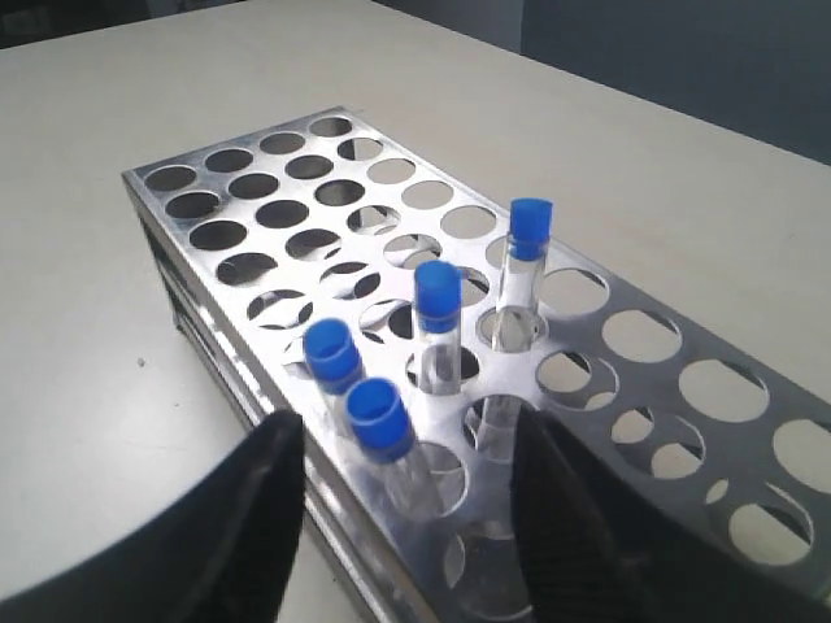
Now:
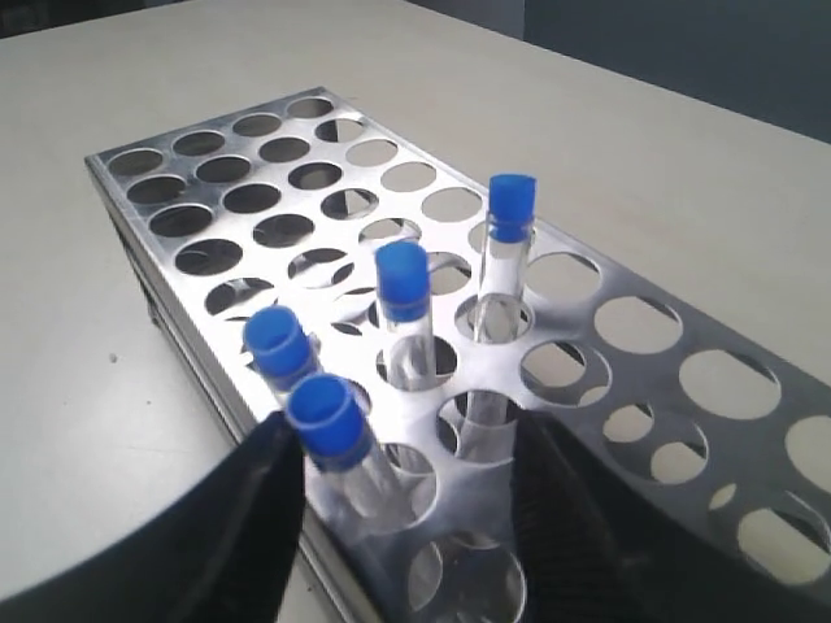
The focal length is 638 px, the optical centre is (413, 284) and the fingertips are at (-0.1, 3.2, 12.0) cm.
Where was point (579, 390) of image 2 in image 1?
[584, 395]
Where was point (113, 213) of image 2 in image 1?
[152, 227]
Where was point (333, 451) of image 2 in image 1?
[382, 444]
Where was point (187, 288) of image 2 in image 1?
[229, 299]
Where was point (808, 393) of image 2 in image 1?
[793, 399]
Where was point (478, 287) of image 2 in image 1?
[496, 300]
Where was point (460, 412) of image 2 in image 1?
[477, 414]
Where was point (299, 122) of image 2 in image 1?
[321, 140]
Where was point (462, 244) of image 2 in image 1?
[480, 259]
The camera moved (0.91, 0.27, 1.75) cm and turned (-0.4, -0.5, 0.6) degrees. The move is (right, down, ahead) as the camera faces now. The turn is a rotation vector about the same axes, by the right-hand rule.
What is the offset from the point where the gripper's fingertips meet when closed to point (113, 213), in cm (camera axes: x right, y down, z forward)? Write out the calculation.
Match in image 1: (152, 227)
Lens distortion: small
Without the rotation = (152, 227) rotated by (0.4, 0.5, -0.6) degrees = (158, 225)
Disparity in x = 158 - 113 = 45 px
Pixels from centre = 158 - 413 = -255 px
Depth = (focal length * move right - pixels from centre * move ahead) / disparity = (638 * 0.91 - (-255) * 1.75) / 45 = (580.58 - (-446.25)) / 45 = 1026.83 / 45 = 22.8 cm
Right of the camera = (x - centre x) * depth / focal length = (113 - 413) * 22.8 / 638 = -10.7 cm
Down from the camera = (y - centre y) * depth / focal length = (213 - 284) * 22.8 / 638 = -2.5 cm
Offset = (right, down, depth) - fingertips = (-10.7, -2.5, 22.8) - (-0.1, 3.2, 12.0) = (-10.6, -5.7, 10.8) cm
If I closed now, would that point be between the fingertips? no
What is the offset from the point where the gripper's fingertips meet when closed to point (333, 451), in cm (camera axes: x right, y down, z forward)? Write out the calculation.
Match in image 1: (382, 444)
Lens distortion: small
Without the rotation = (382, 444) rotated by (0.4, 0.5, -0.6) degrees = (389, 440)
Disparity in x = 389 - 333 = 56 px
Pixels from centre = 389 - 413 = -24 px
Depth = (focal length * move right - pixels from centre * move ahead) / disparity = (638 * 0.91 - (-24) * 1.75) / 56 = (580.58 - (-42)) / 56 = 622.58 / 56 = 11.1 cm
Right of the camera = (x - centre x) * depth / focal length = (333 - 413) * 11.1 / 638 = -1.4 cm
Down from the camera = (y - centre y) * depth / focal length = (451 - 284) * 11.1 / 638 = 2.9 cm
Offset = (right, down, depth) - fingertips = (-1.4, 2.9, 11.1) - (-0.1, 3.2, 12.0) = (-1.3, -0.3, -0.9) cm
If I closed now, would that point be between the fingertips? yes
